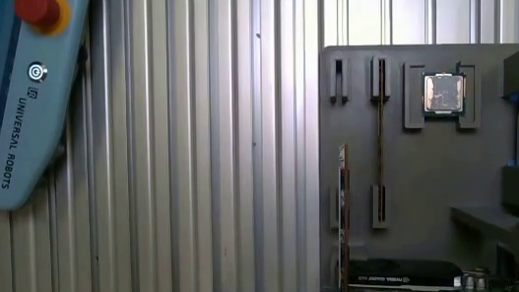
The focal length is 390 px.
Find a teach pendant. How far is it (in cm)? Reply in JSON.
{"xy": [35, 78], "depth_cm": 32.1}
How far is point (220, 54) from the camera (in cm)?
35.3
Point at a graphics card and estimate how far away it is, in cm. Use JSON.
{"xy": [409, 276], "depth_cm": 27.7}
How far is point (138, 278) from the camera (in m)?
0.366
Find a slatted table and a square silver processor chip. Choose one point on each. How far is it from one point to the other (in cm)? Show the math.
Slatted table: at (198, 138), depth: about 35.6 cm
Square silver processor chip: at (444, 93), depth: about 32.7 cm
Difference in the image plane: about 21.9 cm
Depth difference = 35.6 - 32.7 = 2.9 cm
Straight-line distance = sqrt(difference in the image plane^2 + depth difference^2) = sqrt(21.9^2 + 2.9^2) = 22.1 cm
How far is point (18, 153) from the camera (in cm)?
32.8
